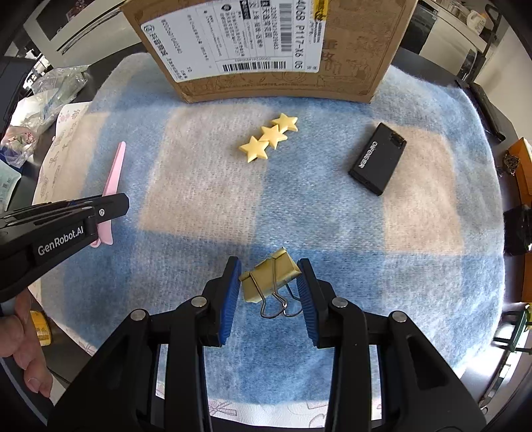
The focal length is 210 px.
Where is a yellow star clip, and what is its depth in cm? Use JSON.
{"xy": [253, 149], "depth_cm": 14.9}
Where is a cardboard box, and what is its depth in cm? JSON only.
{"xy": [357, 47], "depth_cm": 10.3}
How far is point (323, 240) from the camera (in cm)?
14.1
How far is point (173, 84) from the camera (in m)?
0.15
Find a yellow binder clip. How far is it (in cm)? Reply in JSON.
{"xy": [261, 282], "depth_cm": 10.3}
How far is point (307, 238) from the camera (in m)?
0.14
